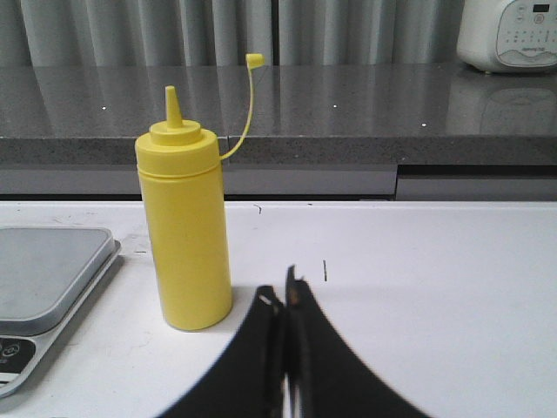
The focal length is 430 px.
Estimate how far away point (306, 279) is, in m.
0.435
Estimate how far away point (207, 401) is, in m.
0.065
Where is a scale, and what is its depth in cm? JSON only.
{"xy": [50, 266], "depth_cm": 40.1}
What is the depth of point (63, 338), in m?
0.367
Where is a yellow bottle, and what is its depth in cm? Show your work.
Location: (178, 158)
Edges: (146, 212), (223, 203)
Size in the image = sqrt((223 - 146)^2 + (212 - 203)^2) = 78 px
Real size: about 5.9 cm
Depth = focal length * real size / size in the image = 430 * 5.9 / 78 = 32.5 cm
